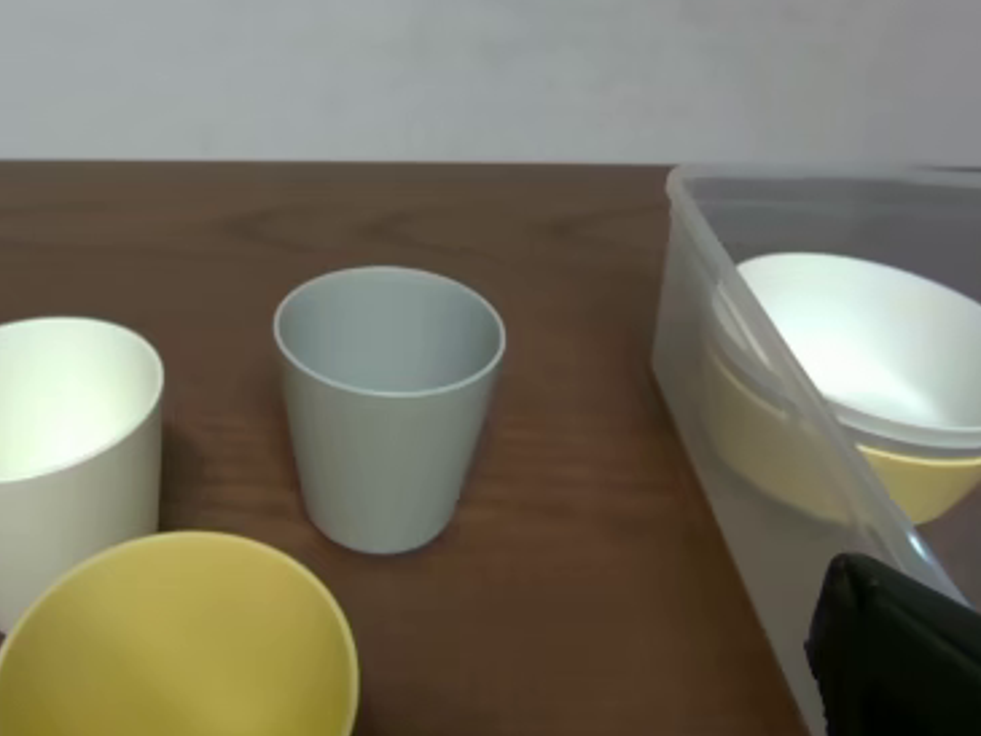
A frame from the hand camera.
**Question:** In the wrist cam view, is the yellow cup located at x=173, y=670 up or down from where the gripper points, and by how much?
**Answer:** down by 11.5 centimetres

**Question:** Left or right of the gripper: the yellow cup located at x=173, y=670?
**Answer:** left

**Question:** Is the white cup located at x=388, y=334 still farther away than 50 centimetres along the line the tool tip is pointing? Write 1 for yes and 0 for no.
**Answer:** 0

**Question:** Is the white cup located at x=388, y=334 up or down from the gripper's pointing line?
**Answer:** down

